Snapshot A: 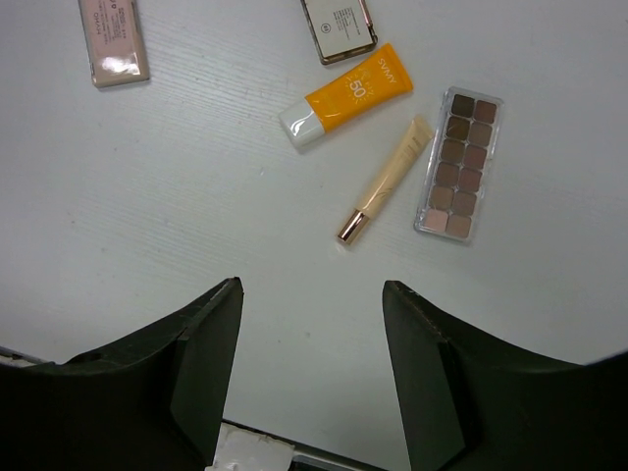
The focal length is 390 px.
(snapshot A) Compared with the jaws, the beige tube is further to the right in the image.
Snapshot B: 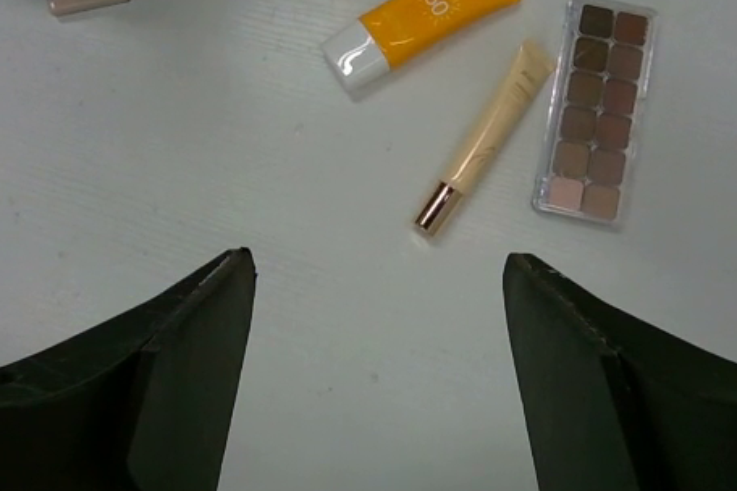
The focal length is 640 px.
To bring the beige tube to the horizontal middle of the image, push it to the left.
